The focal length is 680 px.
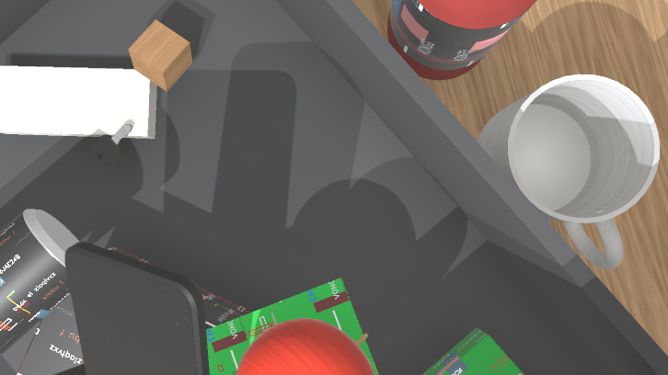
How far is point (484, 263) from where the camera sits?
1.617ft

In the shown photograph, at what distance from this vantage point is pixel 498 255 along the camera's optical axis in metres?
0.49

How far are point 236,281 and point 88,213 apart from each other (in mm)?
121

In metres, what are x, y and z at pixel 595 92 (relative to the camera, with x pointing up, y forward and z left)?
(0.058, 0.416, -0.158)

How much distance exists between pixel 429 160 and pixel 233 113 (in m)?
0.15

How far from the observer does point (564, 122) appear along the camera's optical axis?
492 mm

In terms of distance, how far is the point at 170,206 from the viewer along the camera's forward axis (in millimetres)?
499

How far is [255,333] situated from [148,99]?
0.19 m

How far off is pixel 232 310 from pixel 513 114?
0.750ft

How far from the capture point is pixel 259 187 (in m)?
0.50

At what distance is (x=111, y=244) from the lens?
1.640 feet

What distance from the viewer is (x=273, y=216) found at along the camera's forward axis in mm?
497

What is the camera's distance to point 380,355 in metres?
0.49

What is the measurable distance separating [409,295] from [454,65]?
0.546 feet

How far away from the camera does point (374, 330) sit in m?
0.49

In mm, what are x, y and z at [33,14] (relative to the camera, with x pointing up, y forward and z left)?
(130, 503, 225)

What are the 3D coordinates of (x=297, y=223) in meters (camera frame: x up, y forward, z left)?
(-0.027, 0.497, 0.027)
